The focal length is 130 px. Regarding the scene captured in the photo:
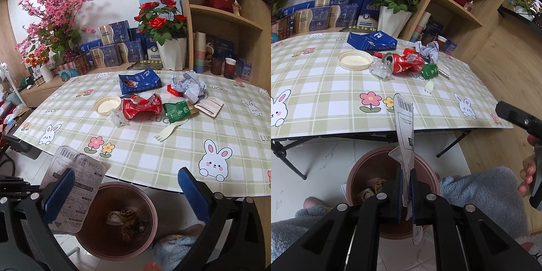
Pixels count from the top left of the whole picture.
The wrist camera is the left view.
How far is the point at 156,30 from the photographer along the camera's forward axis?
0.443 metres

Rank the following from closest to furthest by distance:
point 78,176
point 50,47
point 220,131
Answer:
point 78,176
point 220,131
point 50,47

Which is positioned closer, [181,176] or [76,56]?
[181,176]

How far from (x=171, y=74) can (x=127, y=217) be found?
642 mm

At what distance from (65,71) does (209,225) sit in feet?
3.409

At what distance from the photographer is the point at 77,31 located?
2.400 ft

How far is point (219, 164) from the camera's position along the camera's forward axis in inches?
8.59

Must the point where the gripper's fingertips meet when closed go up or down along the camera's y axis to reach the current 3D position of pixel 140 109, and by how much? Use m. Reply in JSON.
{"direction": "up", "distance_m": 0.096}

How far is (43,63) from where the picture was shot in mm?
856

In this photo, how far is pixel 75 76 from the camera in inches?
28.98

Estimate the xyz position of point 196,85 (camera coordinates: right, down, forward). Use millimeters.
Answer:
(177, -139, 316)

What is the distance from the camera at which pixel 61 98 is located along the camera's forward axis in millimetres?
537

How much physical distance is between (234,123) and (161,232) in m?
0.594

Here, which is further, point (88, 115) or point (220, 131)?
point (88, 115)

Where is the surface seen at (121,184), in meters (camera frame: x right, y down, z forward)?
(-0.043, 0.155, 0.385)

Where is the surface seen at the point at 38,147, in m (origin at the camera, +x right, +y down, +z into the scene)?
(-0.309, 0.039, 0.324)

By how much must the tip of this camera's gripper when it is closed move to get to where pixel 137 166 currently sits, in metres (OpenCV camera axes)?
(0.013, 0.026, 0.119)

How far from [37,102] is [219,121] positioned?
1659 millimetres

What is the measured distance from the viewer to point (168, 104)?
1.039 ft

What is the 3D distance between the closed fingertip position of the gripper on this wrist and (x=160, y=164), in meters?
0.130

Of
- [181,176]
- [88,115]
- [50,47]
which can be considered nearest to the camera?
[181,176]

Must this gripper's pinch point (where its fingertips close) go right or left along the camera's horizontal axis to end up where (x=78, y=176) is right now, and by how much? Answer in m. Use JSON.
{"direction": "left", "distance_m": 0.094}

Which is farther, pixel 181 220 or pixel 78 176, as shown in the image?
pixel 181 220

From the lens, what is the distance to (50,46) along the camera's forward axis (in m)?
0.765

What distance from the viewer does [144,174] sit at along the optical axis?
0.234 meters

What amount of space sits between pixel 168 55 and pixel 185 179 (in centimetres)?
64.8

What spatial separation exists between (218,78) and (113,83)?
1.652 feet
